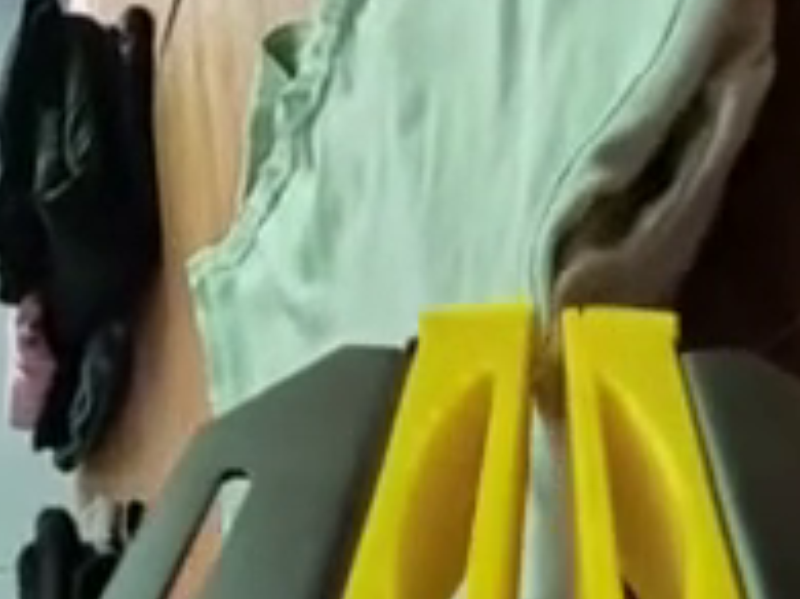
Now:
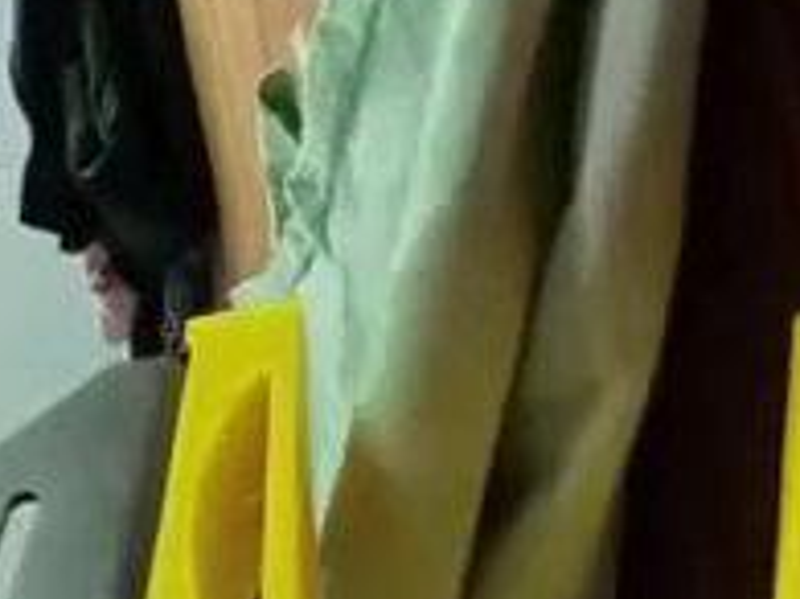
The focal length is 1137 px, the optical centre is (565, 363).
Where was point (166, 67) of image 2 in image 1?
[134, 136]
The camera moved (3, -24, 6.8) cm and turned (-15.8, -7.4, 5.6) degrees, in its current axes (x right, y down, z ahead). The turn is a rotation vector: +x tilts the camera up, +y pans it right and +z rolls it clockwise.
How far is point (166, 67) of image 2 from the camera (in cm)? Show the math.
Match in image 1: (134, 136)
Lens distortion: too large to triangulate
Depth by eye ~ 110.1 cm
